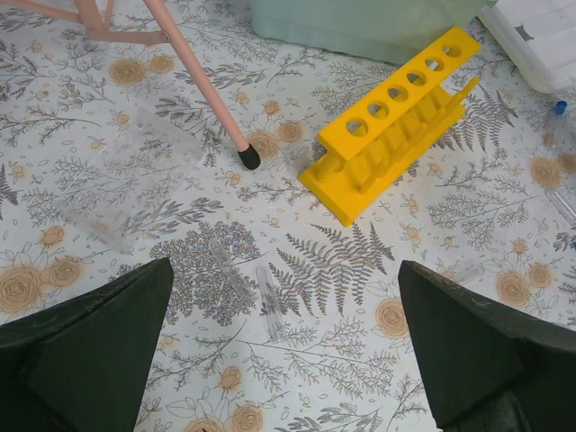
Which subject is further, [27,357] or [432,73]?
[432,73]

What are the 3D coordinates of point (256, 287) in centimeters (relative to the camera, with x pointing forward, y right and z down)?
(38.6, -3.1, 7.1)

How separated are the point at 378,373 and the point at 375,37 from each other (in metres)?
0.381

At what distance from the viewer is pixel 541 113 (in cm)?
52.8

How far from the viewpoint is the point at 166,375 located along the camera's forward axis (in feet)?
1.134

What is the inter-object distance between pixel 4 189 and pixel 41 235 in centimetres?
6.5

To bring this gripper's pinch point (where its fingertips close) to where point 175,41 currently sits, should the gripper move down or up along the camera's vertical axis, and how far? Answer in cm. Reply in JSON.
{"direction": "up", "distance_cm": 17.0}

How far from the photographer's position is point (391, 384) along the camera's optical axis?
0.370 m

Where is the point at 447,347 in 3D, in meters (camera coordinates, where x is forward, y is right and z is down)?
(0.104, 0.044, 0.036)

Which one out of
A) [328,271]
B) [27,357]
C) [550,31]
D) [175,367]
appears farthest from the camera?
[550,31]

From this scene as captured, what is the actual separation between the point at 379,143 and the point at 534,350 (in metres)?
0.404

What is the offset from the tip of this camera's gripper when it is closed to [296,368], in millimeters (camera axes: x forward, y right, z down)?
(214, 10, 124)

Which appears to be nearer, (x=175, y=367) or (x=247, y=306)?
(x=175, y=367)

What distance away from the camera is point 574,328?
42.0 cm

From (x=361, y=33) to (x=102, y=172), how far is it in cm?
33.8

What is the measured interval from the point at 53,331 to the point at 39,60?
0.480 meters

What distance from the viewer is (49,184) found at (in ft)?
1.290

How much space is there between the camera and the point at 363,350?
1.242 feet

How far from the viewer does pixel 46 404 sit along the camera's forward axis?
73 mm

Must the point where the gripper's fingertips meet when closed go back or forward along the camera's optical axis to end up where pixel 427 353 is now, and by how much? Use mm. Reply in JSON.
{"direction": "back", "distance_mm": 30}

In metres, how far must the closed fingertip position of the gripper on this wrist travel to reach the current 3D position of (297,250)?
0.258

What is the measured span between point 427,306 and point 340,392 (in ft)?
0.913

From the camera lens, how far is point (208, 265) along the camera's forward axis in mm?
387

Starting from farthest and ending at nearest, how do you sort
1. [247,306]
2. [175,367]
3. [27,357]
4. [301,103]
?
[301,103] > [247,306] > [175,367] > [27,357]

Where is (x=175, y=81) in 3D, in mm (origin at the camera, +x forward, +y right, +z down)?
(459, -134, -159)

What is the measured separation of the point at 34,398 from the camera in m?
0.070

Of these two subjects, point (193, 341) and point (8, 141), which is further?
point (8, 141)
